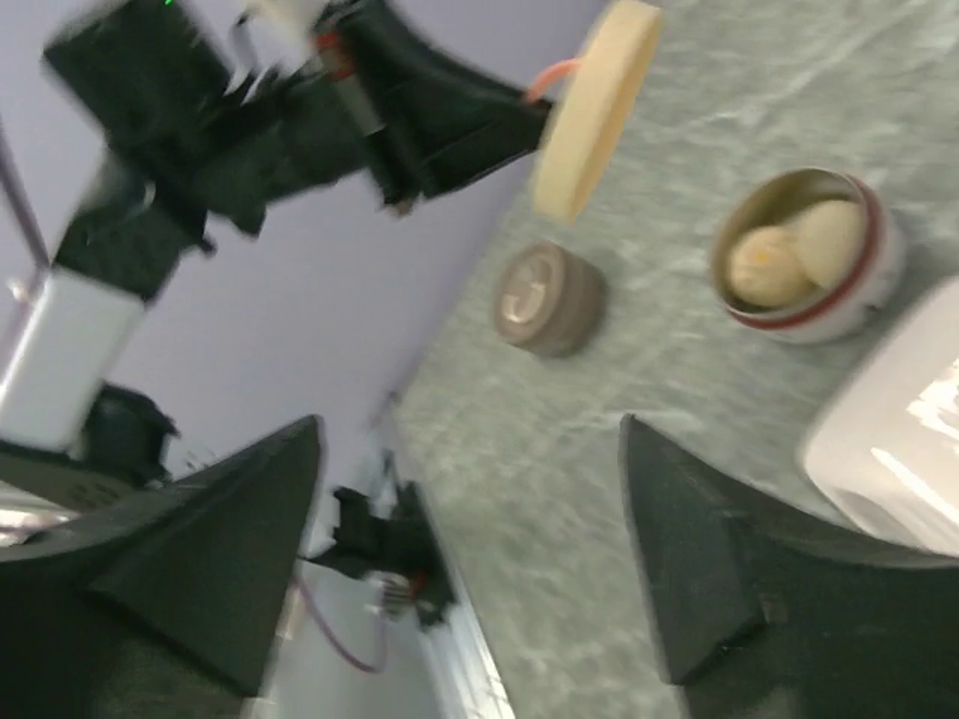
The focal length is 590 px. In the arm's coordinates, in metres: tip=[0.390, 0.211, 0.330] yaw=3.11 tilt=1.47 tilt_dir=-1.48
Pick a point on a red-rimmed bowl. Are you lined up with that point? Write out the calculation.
Red-rimmed bowl: pixel (841, 307)
Spot straight below the gripper: (933, 577)
Error right in the picture: about 0.014 m, ignoring height (the point only appears left of the landing spot because of the viewpoint)
Error up in the picture: about 0.154 m
Picture right, in the arm's axes = (cos(yaw), sin(yaw)) = (cos(3.11), sin(3.11)) = (-1.000, 0.032)
Picture up, in the arm's axes = (-sin(yaw), cos(yaw)) = (-0.032, -1.000)
Move = error right * picture right + error up * picture up = 0.014 * (-1.000, 0.032) + 0.154 * (-0.032, -1.000) = (-0.019, -0.154) m
New position = tip + move = (0.390, 0.211) + (-0.019, -0.154) = (0.371, 0.057) m
Distance to move = sqrt((-0.019)^2 + (-0.154)^2) = 0.155 m
Lined up (within 0.02 m)? 0.155 >= 0.02, so no
